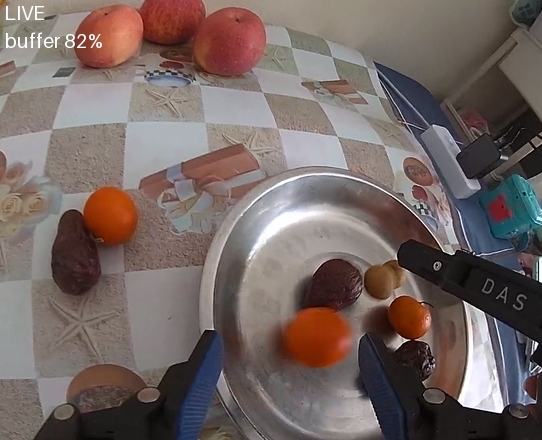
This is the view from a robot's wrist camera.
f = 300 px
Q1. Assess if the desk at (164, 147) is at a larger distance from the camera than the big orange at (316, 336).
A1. Yes.

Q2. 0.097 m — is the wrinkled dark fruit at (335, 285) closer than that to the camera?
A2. No.

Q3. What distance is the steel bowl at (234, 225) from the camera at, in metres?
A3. 0.183

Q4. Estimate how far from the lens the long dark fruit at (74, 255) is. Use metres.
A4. 0.142

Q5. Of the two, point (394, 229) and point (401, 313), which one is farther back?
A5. point (394, 229)

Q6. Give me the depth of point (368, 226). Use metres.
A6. 0.267

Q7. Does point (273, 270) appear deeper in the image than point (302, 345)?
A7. Yes.

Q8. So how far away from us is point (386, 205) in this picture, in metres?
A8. 0.261

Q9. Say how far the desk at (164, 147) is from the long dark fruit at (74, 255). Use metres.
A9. 0.116

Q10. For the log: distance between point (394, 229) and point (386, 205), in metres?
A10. 0.025

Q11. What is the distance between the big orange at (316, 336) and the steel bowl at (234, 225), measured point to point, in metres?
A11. 0.082

